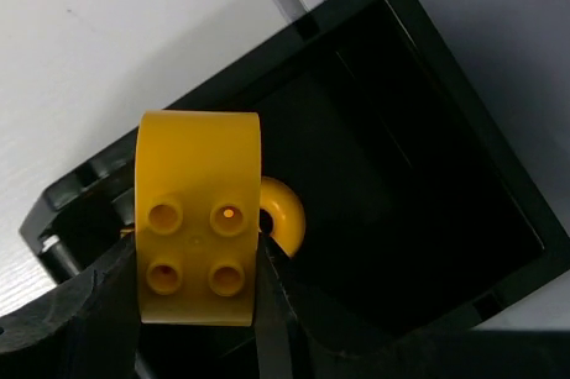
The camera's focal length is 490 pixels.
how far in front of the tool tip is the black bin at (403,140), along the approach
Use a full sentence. Projected onto the approach axis, the distance from the fingertips to the black bin at (403,140) comes to 3.2 in.
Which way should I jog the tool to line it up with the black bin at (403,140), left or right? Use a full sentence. Measured against the claw, the black bin at (403,140) lies right.
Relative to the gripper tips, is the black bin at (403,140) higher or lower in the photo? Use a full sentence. In the photo, the black bin at (403,140) appears higher than the gripper tips.
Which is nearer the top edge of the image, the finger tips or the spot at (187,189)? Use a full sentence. The spot at (187,189) is nearer the top of the image than the finger tips.
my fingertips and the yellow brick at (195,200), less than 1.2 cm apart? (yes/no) No.
